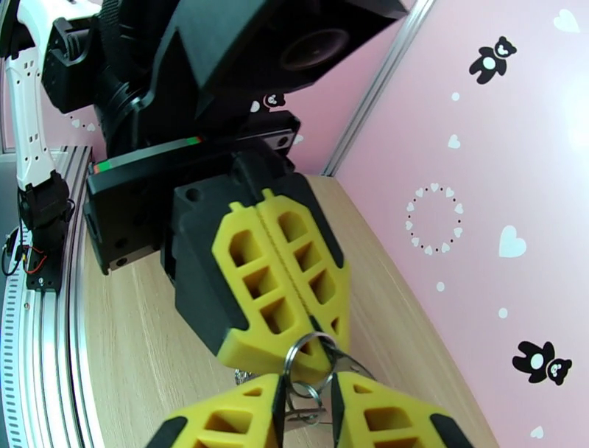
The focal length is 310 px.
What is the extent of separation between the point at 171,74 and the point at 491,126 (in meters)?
0.686

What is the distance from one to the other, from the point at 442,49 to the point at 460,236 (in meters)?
0.499

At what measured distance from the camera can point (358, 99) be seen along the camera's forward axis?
2.880 ft

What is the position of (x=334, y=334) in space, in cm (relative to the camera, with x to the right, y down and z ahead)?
(1.0, 3.5, 10.3)

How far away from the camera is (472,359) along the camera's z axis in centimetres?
57.8

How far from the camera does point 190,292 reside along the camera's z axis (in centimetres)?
10.1

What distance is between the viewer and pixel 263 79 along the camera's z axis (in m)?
0.066

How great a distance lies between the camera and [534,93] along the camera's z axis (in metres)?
0.455

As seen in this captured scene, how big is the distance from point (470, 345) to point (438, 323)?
0.341 ft

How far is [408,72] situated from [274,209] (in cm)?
84.3

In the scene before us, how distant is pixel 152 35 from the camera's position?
4.10 inches

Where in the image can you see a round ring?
(308,356)

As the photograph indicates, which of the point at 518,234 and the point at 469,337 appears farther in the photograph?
the point at 469,337

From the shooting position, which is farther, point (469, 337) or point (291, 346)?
point (469, 337)

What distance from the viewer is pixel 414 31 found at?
2.336ft

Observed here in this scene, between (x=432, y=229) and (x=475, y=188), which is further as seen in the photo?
(x=432, y=229)

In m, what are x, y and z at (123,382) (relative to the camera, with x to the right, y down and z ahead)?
(-0.244, 0.202, 0.321)

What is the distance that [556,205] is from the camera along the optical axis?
17.15 inches
